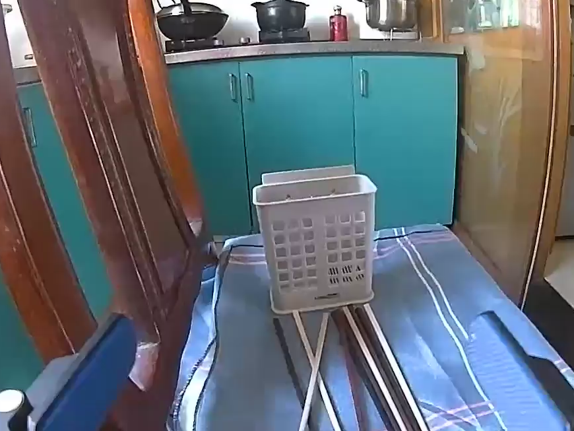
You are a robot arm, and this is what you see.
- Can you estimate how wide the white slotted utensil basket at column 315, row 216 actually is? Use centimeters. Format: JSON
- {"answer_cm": 13.3}
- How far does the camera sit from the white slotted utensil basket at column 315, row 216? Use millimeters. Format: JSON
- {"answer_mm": 474}
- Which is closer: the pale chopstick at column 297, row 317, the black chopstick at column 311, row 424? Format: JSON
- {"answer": "black chopstick"}
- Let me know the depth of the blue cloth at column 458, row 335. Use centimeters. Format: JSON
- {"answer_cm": 42.2}
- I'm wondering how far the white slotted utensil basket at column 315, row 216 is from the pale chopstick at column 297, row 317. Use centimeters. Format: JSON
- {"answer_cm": 13.4}
